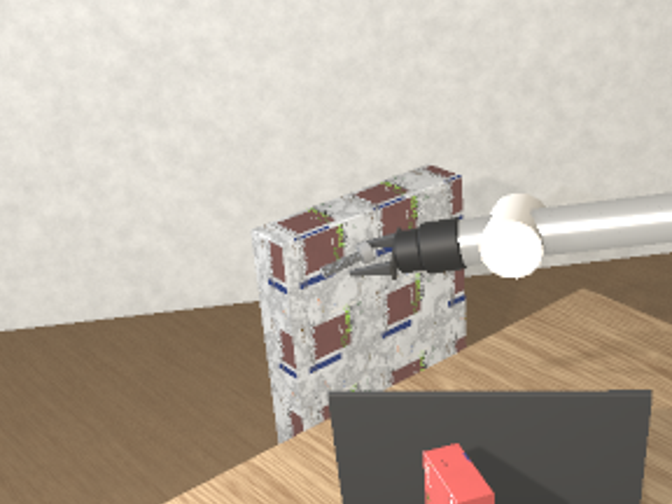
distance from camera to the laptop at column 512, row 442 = 1.11m.
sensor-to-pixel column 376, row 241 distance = 1.46m.
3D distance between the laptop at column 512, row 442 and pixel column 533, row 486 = 0.07m.
